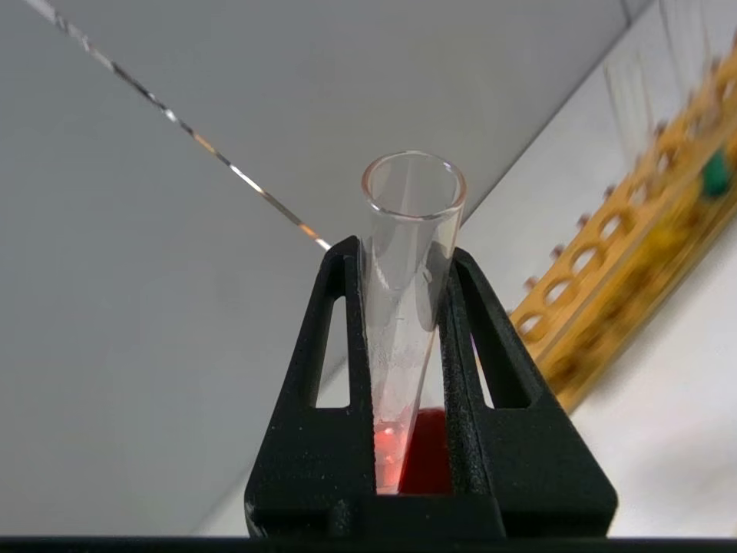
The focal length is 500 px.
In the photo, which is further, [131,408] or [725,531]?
[131,408]

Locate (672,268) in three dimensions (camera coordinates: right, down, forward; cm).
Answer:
(22.3, -0.6, 36.9)

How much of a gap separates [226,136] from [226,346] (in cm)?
19.7

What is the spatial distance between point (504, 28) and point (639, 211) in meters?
0.250

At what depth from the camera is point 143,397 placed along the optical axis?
45.2cm

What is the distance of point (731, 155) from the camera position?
0.371m

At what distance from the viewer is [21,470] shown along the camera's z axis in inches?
16.67

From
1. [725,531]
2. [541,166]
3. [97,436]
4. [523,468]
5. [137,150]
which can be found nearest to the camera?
[523,468]

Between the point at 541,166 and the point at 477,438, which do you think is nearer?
the point at 477,438

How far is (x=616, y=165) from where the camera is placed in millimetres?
458

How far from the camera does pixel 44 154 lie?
13.55 inches

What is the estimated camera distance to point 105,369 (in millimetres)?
424

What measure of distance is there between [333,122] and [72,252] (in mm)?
237

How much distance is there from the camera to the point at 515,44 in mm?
489

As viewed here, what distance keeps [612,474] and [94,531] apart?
1.570 ft

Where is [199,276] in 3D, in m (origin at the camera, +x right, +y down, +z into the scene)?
(-0.148, 0.000, 0.430)

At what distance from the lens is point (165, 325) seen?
433 millimetres

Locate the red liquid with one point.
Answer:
(392,453)
